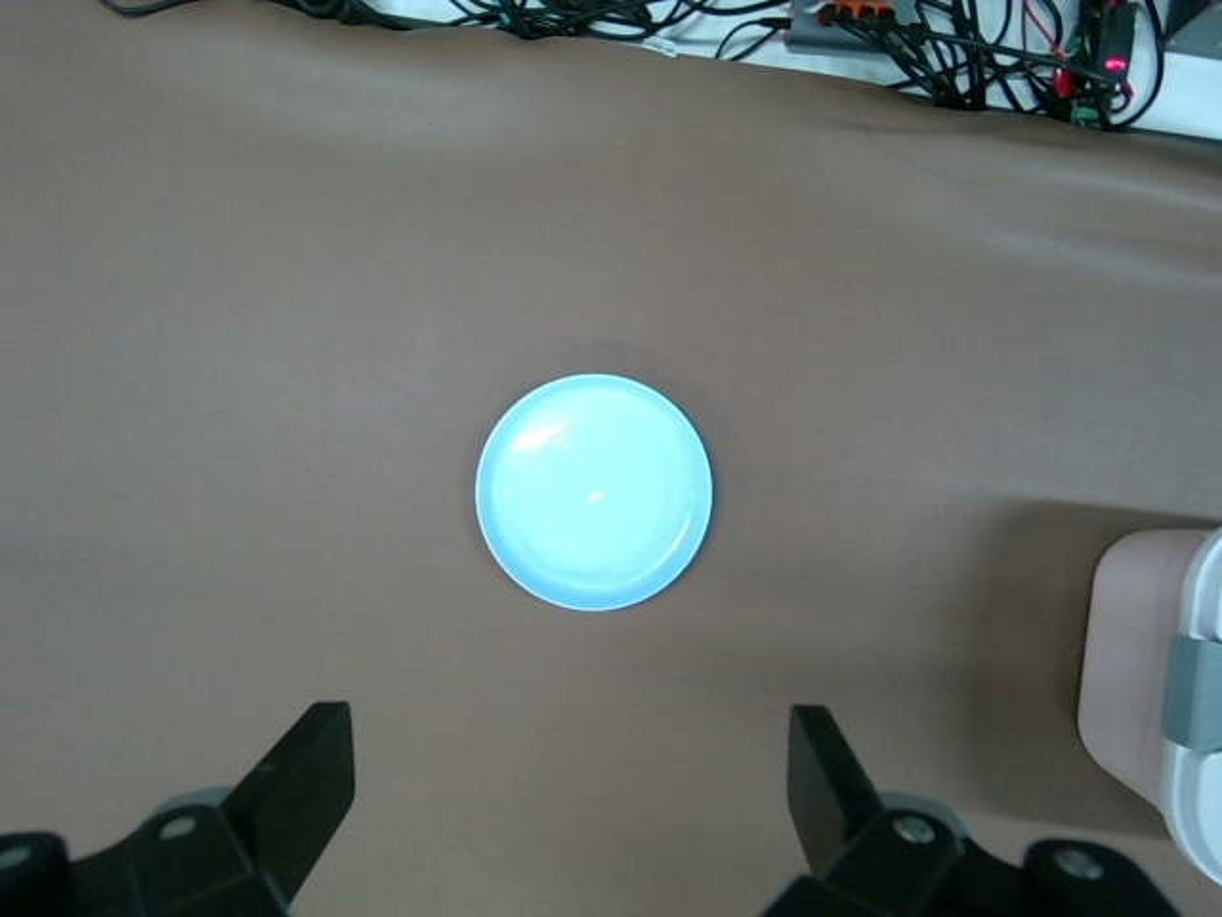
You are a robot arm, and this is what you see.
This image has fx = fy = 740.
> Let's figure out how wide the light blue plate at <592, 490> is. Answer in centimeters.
approx. 18.9cm
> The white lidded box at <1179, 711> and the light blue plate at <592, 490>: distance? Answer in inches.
approx. 16.2in
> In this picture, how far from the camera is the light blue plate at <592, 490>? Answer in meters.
approx. 0.596m
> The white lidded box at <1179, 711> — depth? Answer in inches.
approx. 17.6in
